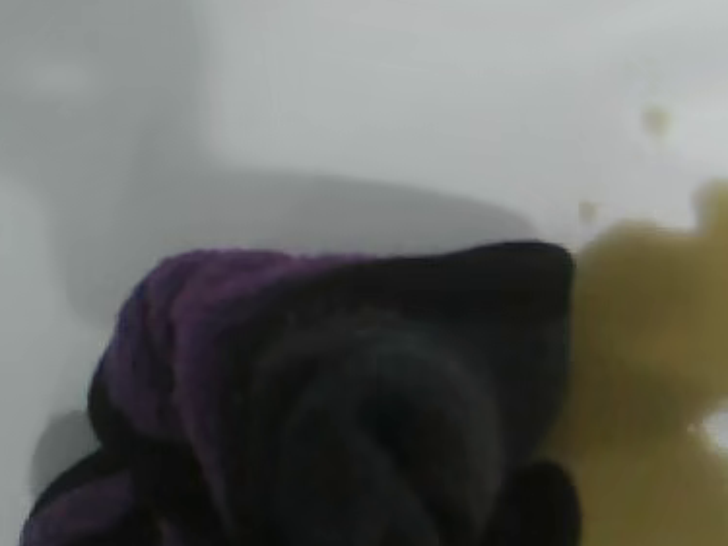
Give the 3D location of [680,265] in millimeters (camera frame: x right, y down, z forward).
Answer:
(39, -1, 124)

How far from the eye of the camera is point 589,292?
0.410 ft

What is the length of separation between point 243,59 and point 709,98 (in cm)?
5.6

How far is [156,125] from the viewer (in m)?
0.12

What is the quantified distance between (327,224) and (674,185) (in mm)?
42

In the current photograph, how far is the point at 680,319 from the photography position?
12.5 cm

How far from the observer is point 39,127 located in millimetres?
126

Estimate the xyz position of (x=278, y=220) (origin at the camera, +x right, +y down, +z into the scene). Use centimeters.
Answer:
(-1.1, -0.7, 12.4)

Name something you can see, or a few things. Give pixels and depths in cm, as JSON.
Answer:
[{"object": "olive-brown stain", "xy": [657, 496], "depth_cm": 12.8}]

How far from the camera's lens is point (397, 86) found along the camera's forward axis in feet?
0.40

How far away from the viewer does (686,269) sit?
0.12 meters

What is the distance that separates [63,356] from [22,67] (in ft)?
0.12

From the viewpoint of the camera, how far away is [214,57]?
0.12 m

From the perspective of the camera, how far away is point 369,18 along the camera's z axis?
120 mm
